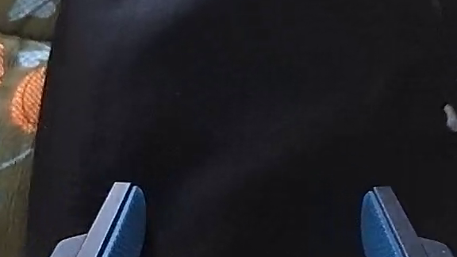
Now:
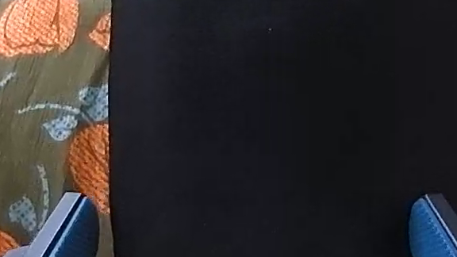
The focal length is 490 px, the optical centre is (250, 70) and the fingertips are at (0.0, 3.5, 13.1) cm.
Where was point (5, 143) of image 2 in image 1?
[23, 215]
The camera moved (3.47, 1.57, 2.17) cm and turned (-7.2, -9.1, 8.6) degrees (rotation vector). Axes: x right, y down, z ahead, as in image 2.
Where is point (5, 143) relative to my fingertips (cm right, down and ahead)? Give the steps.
Same point in image 1: (23, 215)
Lens distortion: significant, but it mostly cancels in the depth
Corrected for the turn = (23, 215) rotated by (7.2, 9.1, -8.6) degrees = (134, 168)
Disparity in x = 134 - 5 = 129 px
Pixels from centre = 134 - 250 = -116 px
Depth = (focal length · move right - pixels from centre · move ahead) / disparity = (490 · 3.47 - (-116) · 2.17) / 129 = (1700.3 - (-251.72)) / 129 = 1952.02 / 129 = 15.1 cm
Right of the camera ≈ -8.4 cm
Down from the camera ≈ 2.5 cm
From the fingertips = (right, down, depth) - fingertips = (-8.4, 2.5, 15.1) - (0.0, 3.5, 13.1) = (-8.4, -1.0, 2.0) cm
Between the fingers? no
